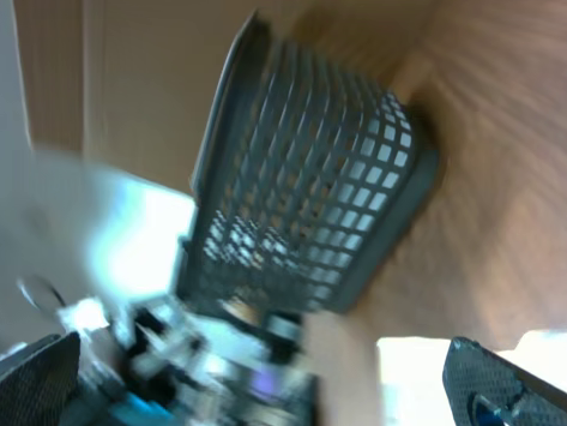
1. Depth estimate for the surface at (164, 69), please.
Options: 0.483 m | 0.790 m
0.790 m
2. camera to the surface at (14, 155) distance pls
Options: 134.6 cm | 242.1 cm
242.1 cm
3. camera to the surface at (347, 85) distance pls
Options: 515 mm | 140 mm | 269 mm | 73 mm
515 mm
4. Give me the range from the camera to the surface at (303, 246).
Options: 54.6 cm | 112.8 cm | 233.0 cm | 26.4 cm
54.6 cm
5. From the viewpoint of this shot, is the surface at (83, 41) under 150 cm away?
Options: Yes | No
Yes
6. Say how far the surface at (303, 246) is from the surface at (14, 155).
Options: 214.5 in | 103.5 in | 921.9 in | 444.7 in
103.5 in
